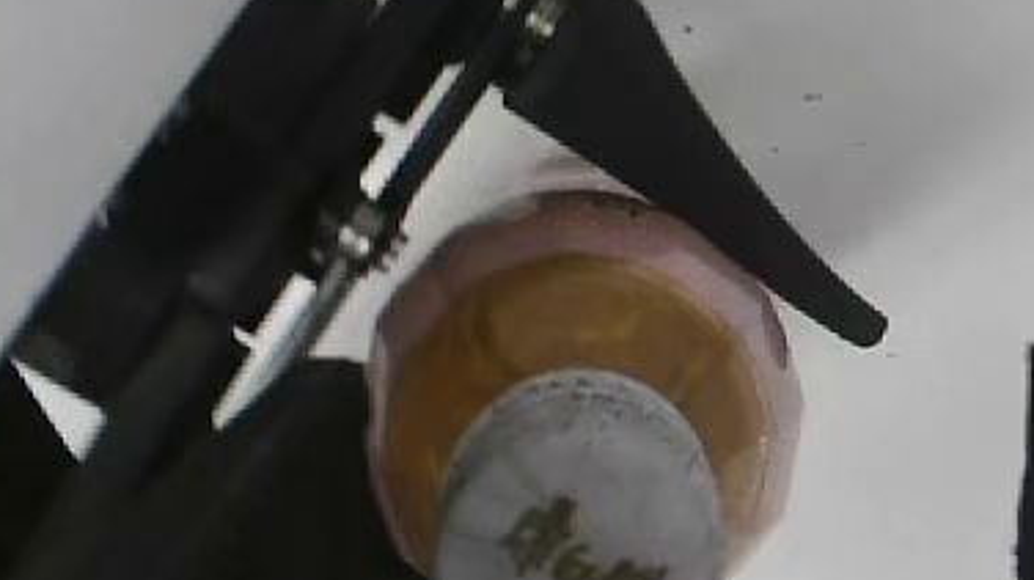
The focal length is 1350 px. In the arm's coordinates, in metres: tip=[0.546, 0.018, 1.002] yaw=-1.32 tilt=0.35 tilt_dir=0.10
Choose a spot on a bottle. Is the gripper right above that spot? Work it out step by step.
Bottle: pixel (587, 397)
Spot straight below the gripper: (687, 387)
Offset right in the picture ≈ -0.011 m
Offset up in the picture ≈ 0.001 m
Picture right, in the arm's axes = (cos(yaw), sin(yaw)) = (cos(-1.32), sin(-1.32)) = (0.248, -0.969)
Picture up, in the arm's axes = (-sin(yaw), cos(yaw)) = (0.969, 0.248)
Move = offset right * picture right + offset up * picture up = -0.011 * (0.248, -0.969) + 0.001 * (0.969, 0.248) = (-0.002, 0.011) m
Goal = tip + move = (0.546, 0.018) + (-0.002, 0.011) = (0.544, 0.029) m
Distance to move = sqrt((-0.002)^2 + 0.011^2) = 0.011 m
Lined up (within 0.02 m)? 0.011 < 0.02, so yes
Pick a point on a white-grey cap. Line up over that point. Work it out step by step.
White-grey cap: pixel (581, 534)
Spot straight below the gripper: (687, 387)
Offset right in the picture ≈ -0.011 m
Offset up in the picture ≈ -0.011 m
Picture right, in the arm's axes = (cos(yaw), sin(yaw)) = (cos(-1.32), sin(-1.32)) = (0.248, -0.969)
Picture up, in the arm's axes = (-sin(yaw), cos(yaw)) = (0.969, 0.248)
Move = offset right * picture right + offset up * picture up = -0.011 * (0.248, -0.969) + (-0.011) * (0.969, 0.248) = (-0.013, 0.008) m
Goal = tip + move = (0.546, 0.018) + (-0.013, 0.008) = (0.533, 0.026) m
Distance to move = sqrt((-0.013)^2 + 0.008^2) = 0.015 m
Lined up to begin with (within 0.02 m)? 0.015 < 0.02, so yes
